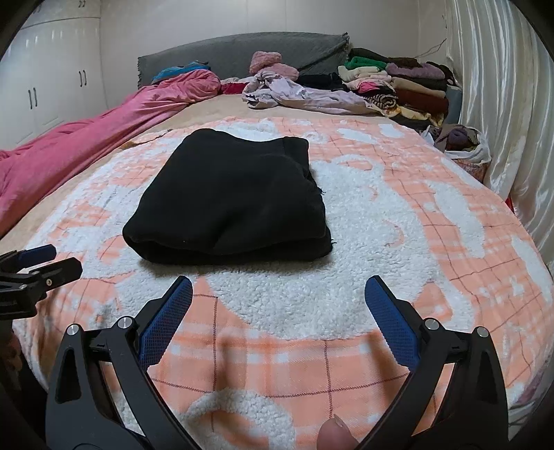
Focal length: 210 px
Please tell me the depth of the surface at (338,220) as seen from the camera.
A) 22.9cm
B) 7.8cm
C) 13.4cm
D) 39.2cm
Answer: A
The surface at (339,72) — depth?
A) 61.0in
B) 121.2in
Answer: A
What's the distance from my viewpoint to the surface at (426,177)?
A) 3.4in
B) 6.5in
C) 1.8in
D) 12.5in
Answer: D
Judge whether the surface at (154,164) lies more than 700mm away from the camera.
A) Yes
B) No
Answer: B
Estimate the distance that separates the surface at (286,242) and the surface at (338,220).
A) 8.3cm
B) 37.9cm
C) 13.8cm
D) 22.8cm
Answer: A
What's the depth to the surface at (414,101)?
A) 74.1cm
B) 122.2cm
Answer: B
